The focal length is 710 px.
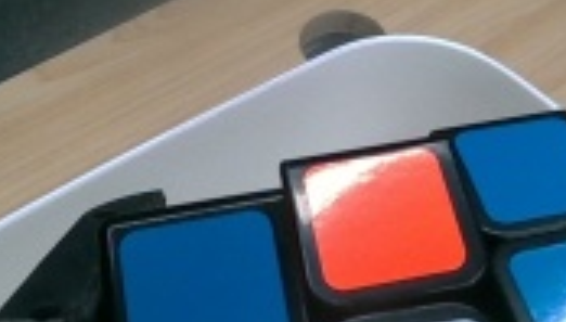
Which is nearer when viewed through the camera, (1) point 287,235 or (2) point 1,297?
(1) point 287,235

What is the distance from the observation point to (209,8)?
1.364 ft

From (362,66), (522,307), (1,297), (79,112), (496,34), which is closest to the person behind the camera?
(522,307)

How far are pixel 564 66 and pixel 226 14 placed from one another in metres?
0.193

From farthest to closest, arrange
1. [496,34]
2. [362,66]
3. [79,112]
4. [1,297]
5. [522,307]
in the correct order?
[496,34] > [79,112] > [362,66] > [1,297] > [522,307]

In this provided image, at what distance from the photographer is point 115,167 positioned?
0.168 m

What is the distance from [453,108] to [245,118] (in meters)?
0.062

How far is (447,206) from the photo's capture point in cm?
8.0

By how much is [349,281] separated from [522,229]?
0.81 inches

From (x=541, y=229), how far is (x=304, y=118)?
12.4 cm

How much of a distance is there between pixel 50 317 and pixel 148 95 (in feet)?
1.032

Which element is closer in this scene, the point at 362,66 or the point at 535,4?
the point at 362,66

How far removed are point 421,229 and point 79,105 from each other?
0.320 m

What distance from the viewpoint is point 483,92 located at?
0.632 ft

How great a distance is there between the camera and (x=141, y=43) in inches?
15.72

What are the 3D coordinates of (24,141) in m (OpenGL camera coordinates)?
(-0.129, 0.009, -0.359)

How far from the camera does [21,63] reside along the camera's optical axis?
1.294m

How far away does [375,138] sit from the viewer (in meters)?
0.218

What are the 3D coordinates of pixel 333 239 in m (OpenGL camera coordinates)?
(0.006, -0.009, -0.078)

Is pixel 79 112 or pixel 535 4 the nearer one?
pixel 79 112

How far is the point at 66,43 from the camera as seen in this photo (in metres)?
1.322

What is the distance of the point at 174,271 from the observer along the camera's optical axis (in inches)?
3.03

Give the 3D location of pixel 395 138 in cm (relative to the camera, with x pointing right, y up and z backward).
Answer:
(3.5, 0.7, -22.0)
